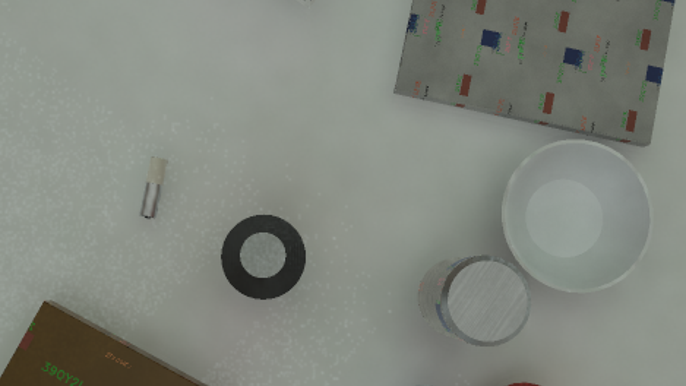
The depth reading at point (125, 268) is 31.9 inches.
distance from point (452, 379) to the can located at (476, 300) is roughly 5.5 inches
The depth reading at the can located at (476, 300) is 27.8 inches.
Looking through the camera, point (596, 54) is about 33.0 inches away.
